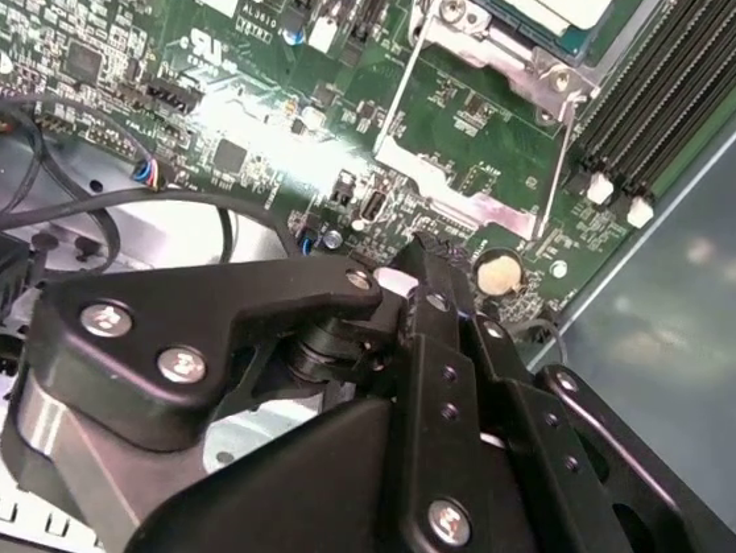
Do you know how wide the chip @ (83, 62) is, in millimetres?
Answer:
About 12mm across.
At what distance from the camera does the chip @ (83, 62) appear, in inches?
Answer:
It's 7.4in away.
